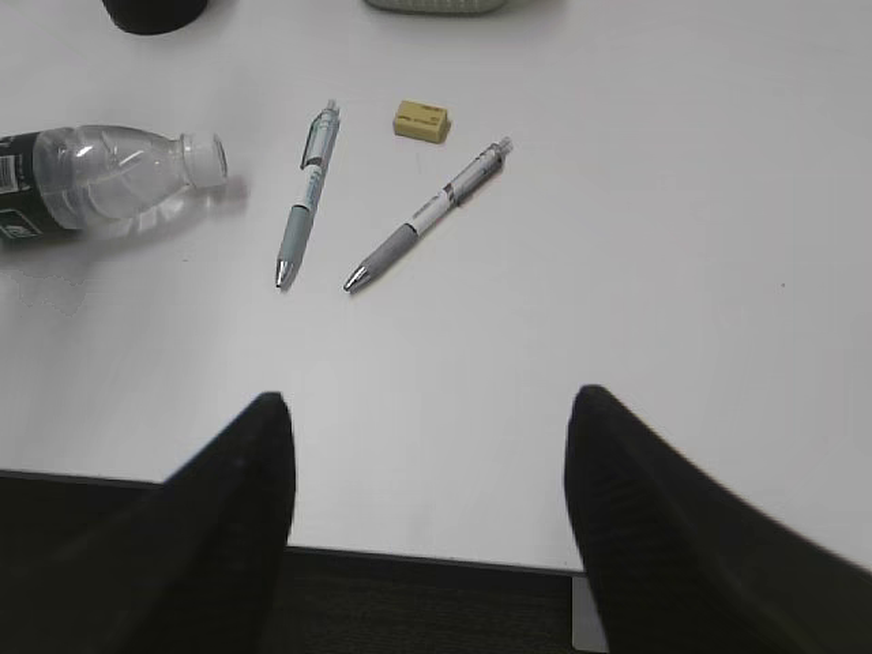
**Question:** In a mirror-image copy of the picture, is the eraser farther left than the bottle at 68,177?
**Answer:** yes

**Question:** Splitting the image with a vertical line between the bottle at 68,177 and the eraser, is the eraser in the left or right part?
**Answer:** right

